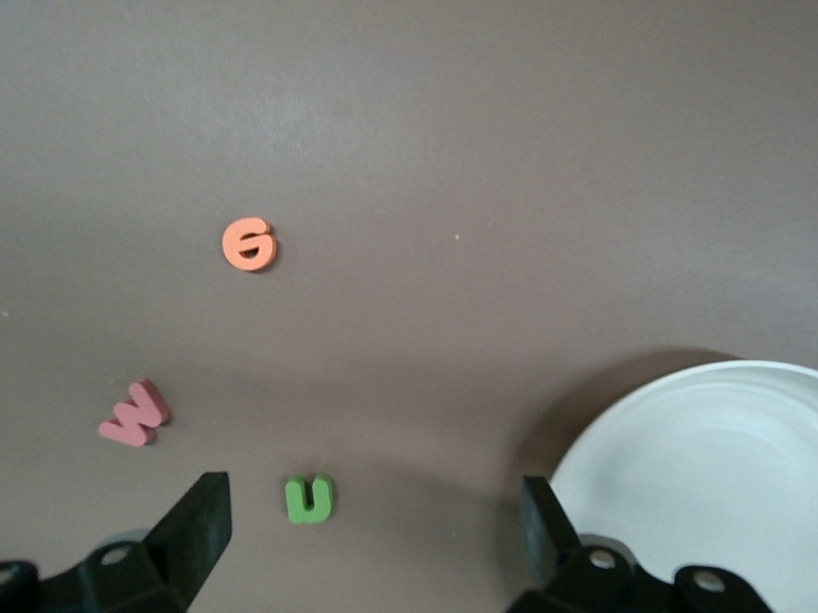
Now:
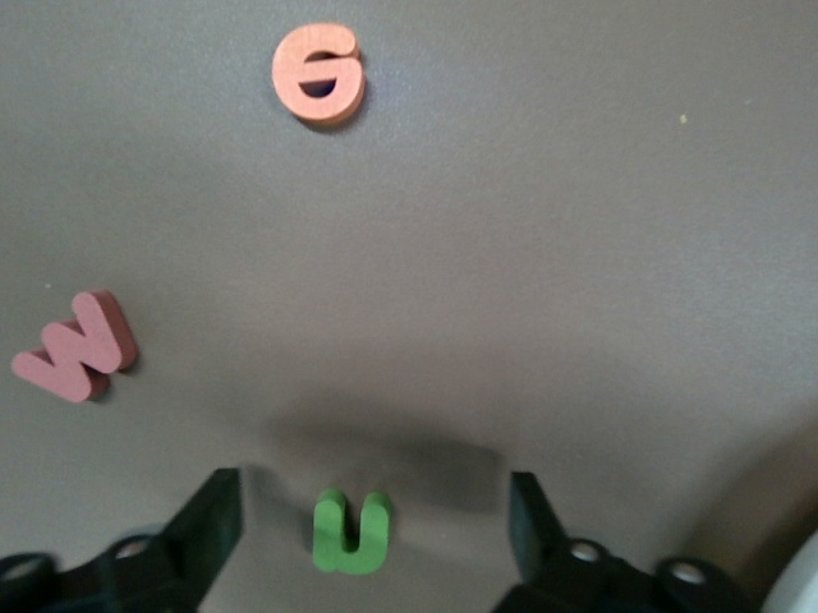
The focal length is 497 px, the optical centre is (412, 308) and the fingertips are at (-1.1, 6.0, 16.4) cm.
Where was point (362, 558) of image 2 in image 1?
[317, 512]
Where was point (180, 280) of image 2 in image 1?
[189, 367]
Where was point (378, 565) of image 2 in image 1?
[327, 515]
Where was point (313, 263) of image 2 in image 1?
[264, 347]
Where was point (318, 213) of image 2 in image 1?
[262, 319]
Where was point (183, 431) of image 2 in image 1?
[202, 454]
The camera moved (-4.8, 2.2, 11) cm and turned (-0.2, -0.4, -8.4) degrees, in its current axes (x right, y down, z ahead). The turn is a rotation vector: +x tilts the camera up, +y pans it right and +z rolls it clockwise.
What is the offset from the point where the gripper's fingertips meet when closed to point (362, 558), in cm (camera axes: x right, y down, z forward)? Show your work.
Match in image 1: (317, 512)
Lens distortion: small
With the camera's turn undone = (317, 512) rotated by (0.2, 0.4, 8.4) degrees = (292, 494)
Shift in x = 292 - 362 = -70 px
Pixels from centre = 292 - 412 = -120 px
Depth = (focal length * move right - pixels from centre * move ahead) / shift = (497 * (-4.8) - (-120) * 11) / (-70) = (-2385.6 - (-1320)) / (-70) = -1065.6 / (-70) = 15.2 cm
Right of the camera = (x - centre x) * depth / focal length = (362 - 412) * 15.2 / 497 = -1.5 cm
Down from the camera = (y - centre y) * depth / focal length = (558 - 308) * 15.2 / 497 = 7.6 cm
Offset = (right, down, depth) - fingertips = (-1.5, 7.6, 15.2) - (-1.1, 6.0, 16.4) = (-0.4, 1.6, -1.2) cm
If I closed now, would that point be between the fingertips? maybe
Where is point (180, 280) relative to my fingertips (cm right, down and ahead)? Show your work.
Match in image 1: (189, 367)
Lens distortion: small
With the camera's turn undone = (189, 367) rotated by (0.2, 0.4, 8.4) degrees = (187, 332)
Shift in y = 332 - 280 = 52 px
Pixels from centre = 332 - 308 = 24 px
Depth = (focal length * move down - pixels from centre * move ahead) / shift = (497 * 2.2 - 24 * 11) / 52 = (1093.4 - 264) / 52 = 829.4 / 52 = 15.9 cm
Right of the camera = (x - centre x) * depth / focal length = (180 - 412) * 15.9 / 497 = -7.4 cm
Down from the camera = (y - centre y) * depth / focal length = (280 - 308) * 15.9 / 497 = -0.9 cm
Offset = (right, down, depth) - fingertips = (-7.4, -0.9, 15.9) - (-1.1, 6.0, 16.4) = (-6.3, -6.9, -0.5) cm
If I closed now, would that point be between the fingertips? no
